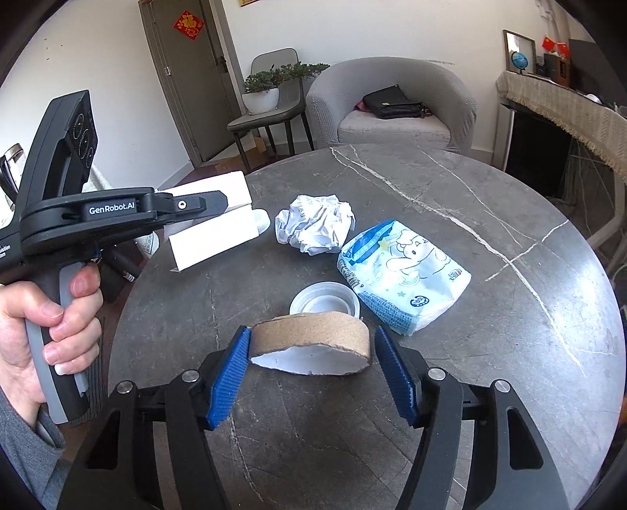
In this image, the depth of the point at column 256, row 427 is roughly 10.5 centimeters.
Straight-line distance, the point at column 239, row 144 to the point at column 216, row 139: 125.4 centimeters.
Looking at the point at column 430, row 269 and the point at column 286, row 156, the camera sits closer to the point at column 430, row 269.
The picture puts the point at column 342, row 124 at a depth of 90.8 centimeters.
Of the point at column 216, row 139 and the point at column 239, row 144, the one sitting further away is the point at column 216, row 139.
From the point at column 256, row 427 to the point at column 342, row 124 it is 107.3 centimeters.
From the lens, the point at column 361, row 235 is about 16.3 centimeters away.
